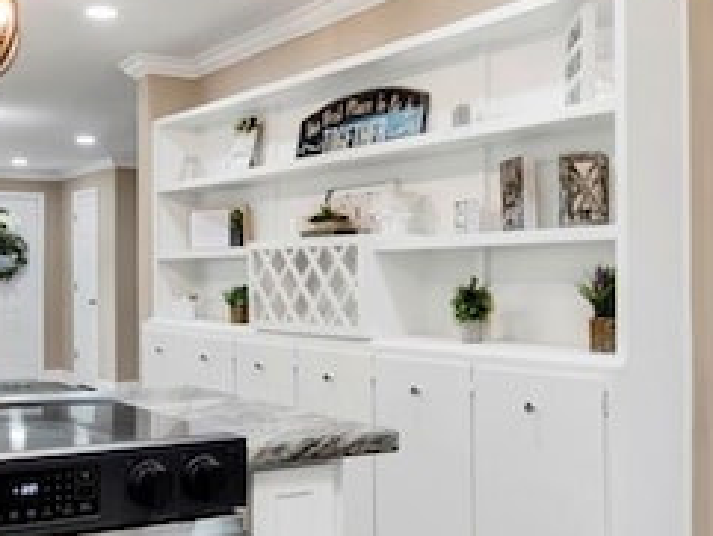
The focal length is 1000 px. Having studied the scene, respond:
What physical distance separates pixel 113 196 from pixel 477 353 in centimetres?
801

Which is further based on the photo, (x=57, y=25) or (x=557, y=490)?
(x=57, y=25)

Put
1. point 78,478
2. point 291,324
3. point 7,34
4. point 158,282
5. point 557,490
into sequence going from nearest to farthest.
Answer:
point 78,478, point 557,490, point 7,34, point 291,324, point 158,282

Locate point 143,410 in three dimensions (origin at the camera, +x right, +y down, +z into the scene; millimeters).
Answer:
(-440, 294, 2033)

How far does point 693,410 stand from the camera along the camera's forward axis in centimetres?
298

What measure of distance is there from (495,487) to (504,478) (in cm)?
5

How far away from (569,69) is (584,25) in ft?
0.52

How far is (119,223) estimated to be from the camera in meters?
10.6

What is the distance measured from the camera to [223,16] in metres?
4.90

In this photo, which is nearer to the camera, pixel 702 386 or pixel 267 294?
pixel 702 386

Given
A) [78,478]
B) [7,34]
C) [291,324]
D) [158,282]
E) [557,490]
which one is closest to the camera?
[78,478]

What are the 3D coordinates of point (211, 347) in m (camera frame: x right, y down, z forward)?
(-0.70, 0.39, 4.77)

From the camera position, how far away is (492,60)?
12.3 feet

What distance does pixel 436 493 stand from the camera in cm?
338

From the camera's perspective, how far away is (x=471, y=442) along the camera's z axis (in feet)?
10.6

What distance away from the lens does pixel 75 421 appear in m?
1.90

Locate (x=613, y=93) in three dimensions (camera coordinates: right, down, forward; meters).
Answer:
(0.77, -0.52, 3.02)

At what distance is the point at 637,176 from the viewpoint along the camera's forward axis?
289cm

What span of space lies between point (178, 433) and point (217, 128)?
4061 mm

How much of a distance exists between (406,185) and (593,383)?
1.58m

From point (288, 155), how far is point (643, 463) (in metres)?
2.68

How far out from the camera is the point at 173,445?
1627 mm
